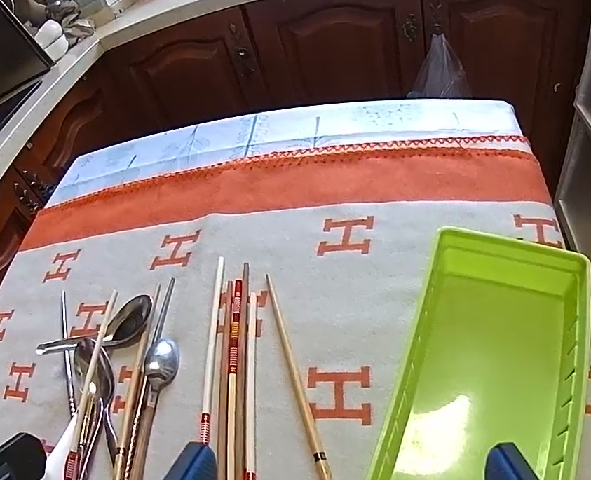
the spot at 524,396 distance from lens: 24.7 centimetres
depth reading for the spot at 357,347: 30.8 centimetres
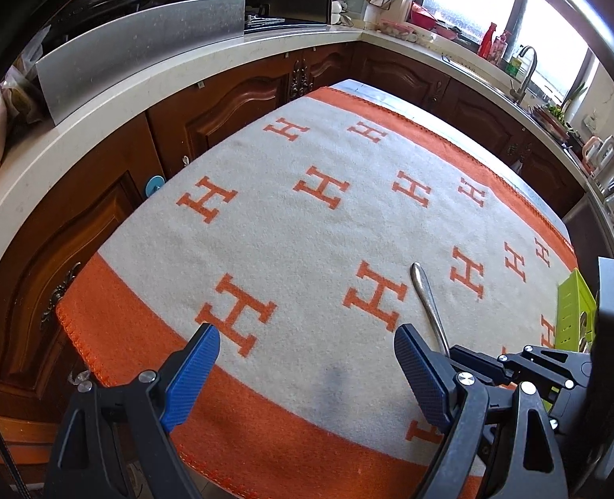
the spot at 375,275 distance from lens: 19.5 centimetres
depth reading for the spot at 410,410: 13.9 centimetres
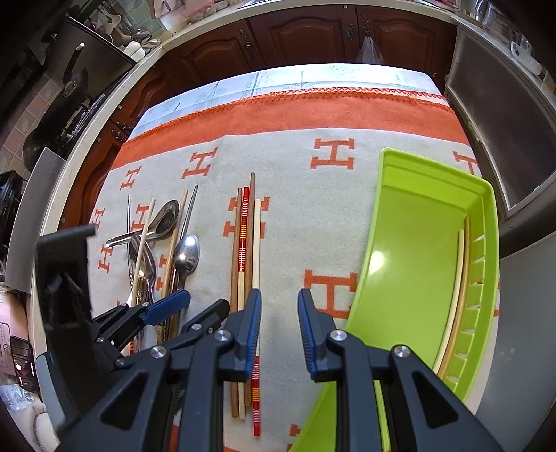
the spot at 304,321 distance from lens: 9.6 centimetres
depth reading for the spot at 97,279: 26.1 centimetres
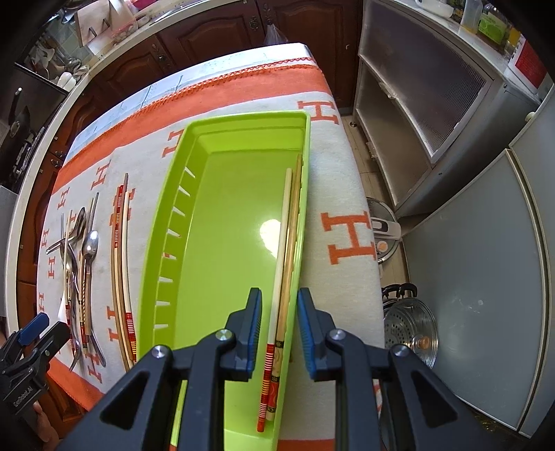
the spot at 346,282 distance from lens: 16.1 centimetres
depth reading for the spot at 386,177: 72.3 centimetres
